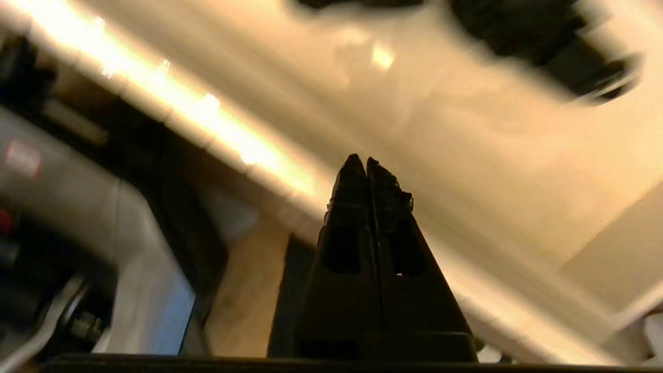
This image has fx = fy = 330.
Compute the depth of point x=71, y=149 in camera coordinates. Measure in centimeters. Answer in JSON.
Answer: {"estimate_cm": 36.9}
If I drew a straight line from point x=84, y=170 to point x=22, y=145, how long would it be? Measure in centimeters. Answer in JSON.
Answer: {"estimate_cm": 6.7}
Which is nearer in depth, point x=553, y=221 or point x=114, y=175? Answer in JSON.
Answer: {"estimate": "point x=553, y=221"}
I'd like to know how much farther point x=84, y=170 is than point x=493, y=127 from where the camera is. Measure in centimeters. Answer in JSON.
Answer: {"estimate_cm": 11.0}
